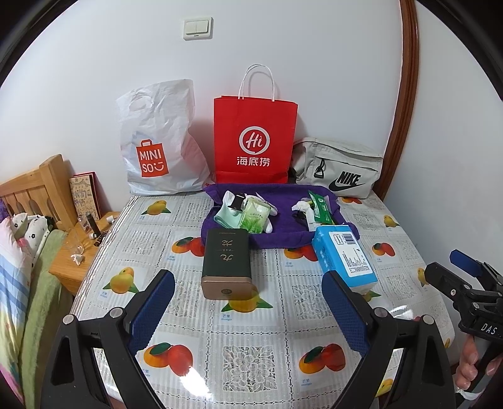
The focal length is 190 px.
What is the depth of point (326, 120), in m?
0.593
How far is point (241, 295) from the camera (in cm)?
30.9
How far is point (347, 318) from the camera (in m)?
0.075
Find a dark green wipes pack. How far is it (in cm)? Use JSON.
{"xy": [320, 205], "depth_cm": 48.7}
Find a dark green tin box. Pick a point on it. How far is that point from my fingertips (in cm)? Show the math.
Where the fingertips would meet: at (248, 268), depth ≈ 13.1 cm
Dark green tin box: at (227, 262), depth ≈ 30.8 cm
Forward = object depth − fingertip depth = 30.8 − 13.1 = 17.7 cm
Right of the fingertips ≈ -3.4 cm
Down from the fingertips ≈ 3.7 cm
Straight-line distance = √(forward² + right² + down²) = √(17.7² + (-3.4)² + 3.7²) = 18.4 cm
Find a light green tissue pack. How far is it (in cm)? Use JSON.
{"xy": [256, 217], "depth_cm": 41.7}
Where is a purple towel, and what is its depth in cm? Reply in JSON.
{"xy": [276, 236], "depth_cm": 40.1}
